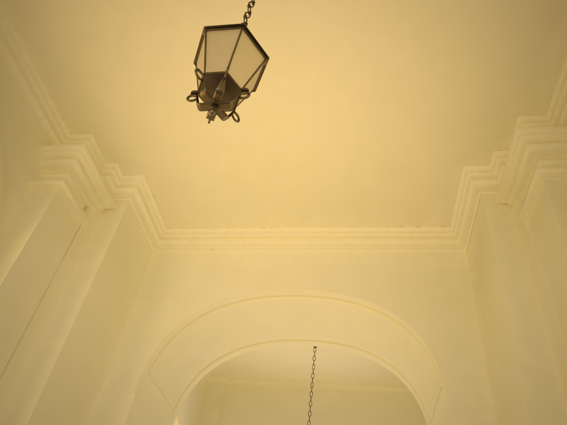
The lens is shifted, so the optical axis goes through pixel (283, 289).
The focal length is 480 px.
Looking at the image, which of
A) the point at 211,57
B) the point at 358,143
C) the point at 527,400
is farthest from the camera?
the point at 358,143

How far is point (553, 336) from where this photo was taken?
170 inches

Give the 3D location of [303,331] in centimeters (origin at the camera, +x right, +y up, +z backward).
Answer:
(29, -62, -724)

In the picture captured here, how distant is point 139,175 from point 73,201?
107cm

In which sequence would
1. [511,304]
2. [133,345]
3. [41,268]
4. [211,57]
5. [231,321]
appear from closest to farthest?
[211,57] → [511,304] → [41,268] → [133,345] → [231,321]

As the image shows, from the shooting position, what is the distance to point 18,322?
490 centimetres

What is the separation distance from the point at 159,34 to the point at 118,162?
1905 mm

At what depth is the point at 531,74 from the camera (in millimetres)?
4887

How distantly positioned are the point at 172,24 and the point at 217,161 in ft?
5.46

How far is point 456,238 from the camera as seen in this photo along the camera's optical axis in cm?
658

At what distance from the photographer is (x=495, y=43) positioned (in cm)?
469

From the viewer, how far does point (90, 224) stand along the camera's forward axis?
6.11 metres

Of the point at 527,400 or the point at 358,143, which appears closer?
the point at 527,400

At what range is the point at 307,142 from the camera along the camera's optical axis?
5.79 meters

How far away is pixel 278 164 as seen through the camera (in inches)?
240

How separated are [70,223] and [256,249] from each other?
247 centimetres

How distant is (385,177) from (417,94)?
113 centimetres

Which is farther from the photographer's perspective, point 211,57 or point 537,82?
point 537,82

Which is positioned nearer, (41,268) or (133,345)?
(41,268)

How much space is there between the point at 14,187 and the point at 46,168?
56 cm

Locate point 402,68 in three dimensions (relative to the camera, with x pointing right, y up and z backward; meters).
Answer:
(1.22, 2.27, -4.98)

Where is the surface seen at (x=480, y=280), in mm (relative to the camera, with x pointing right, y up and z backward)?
(2339, 107, -5761)

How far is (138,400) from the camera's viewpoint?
5820 mm
